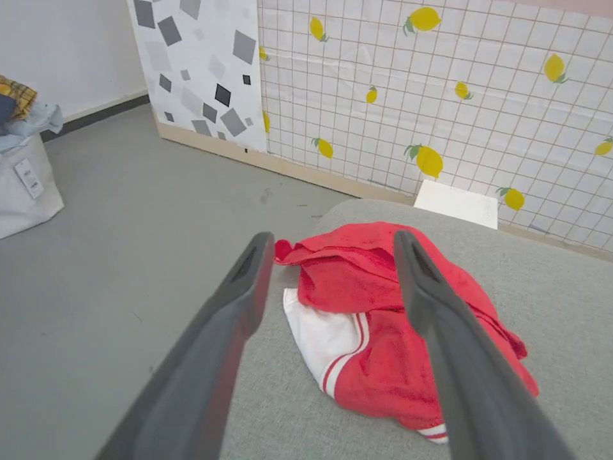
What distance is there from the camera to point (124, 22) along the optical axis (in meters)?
1.46

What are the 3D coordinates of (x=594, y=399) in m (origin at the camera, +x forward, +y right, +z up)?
(0.256, 0.253, -0.150)

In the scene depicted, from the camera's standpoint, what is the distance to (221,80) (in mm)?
1081

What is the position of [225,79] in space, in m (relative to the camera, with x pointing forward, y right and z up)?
(1.074, -0.282, 0.523)

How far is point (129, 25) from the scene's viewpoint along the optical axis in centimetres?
148.4

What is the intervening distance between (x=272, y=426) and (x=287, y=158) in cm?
100.5

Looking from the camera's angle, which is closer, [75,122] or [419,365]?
[419,365]

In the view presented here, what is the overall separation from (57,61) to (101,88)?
0.720ft

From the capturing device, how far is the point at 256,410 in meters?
0.27

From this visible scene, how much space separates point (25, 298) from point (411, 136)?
1125mm

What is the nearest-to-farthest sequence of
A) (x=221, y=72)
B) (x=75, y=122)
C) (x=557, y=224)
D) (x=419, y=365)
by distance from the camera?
(x=419, y=365)
(x=557, y=224)
(x=221, y=72)
(x=75, y=122)

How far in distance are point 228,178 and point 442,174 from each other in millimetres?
773

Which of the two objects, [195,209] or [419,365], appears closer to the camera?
[419,365]

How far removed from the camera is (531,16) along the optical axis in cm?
63.3

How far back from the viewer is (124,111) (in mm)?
1688

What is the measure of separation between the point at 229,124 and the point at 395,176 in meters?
0.65

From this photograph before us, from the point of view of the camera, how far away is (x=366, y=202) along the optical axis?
53.2 cm

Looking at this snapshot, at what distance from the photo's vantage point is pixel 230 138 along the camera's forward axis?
48.52 inches

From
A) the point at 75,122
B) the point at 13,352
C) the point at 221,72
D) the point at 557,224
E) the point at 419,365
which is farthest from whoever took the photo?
the point at 75,122

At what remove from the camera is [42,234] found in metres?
0.97

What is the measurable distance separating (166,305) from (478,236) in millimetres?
712

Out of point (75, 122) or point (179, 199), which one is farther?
point (75, 122)

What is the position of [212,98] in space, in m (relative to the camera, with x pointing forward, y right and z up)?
(1.146, -0.344, 0.487)
